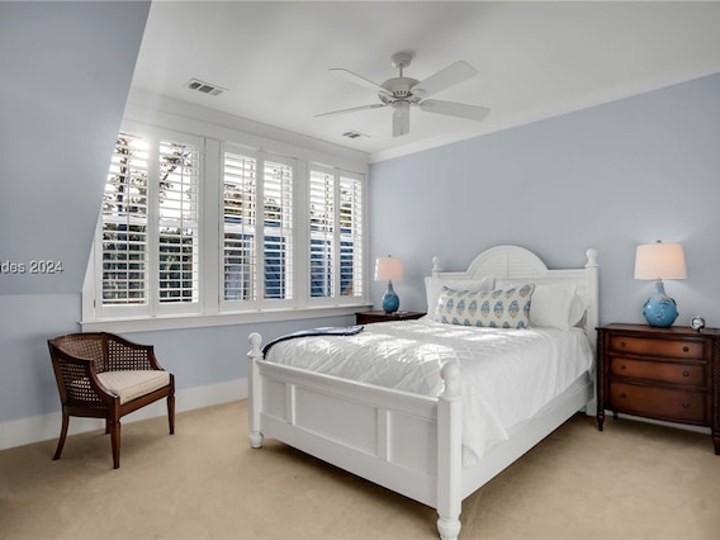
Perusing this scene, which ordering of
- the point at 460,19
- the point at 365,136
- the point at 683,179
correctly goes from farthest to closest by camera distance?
the point at 365,136 > the point at 683,179 > the point at 460,19

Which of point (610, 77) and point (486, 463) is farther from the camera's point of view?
point (610, 77)

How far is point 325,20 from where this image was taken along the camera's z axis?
2799 mm

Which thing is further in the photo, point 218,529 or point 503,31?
point 503,31

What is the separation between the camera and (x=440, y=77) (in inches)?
108

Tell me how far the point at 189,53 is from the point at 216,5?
0.67 metres

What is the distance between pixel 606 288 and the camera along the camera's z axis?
152 inches

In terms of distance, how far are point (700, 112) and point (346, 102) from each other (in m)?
2.78

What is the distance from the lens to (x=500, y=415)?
2367mm

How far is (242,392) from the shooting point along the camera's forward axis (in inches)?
179

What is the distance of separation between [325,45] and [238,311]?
8.47 feet

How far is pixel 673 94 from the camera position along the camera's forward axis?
11.6 feet

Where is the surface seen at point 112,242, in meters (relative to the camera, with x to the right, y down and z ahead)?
(-1.99, -0.22, 3.75)

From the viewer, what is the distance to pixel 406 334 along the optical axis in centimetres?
336

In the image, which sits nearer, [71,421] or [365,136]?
[71,421]

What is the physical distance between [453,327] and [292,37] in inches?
96.3

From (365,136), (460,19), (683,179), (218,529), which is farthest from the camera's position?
(365,136)

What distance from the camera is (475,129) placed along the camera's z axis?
474 cm

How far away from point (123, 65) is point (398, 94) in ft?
5.48

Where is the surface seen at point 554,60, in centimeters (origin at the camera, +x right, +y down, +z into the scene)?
(140, -151, 328)

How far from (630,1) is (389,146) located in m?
3.16

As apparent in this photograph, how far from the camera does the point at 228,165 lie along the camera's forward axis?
4.47 m

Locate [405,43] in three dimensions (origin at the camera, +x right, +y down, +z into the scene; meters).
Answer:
(0.30, -1.50, 3.04)
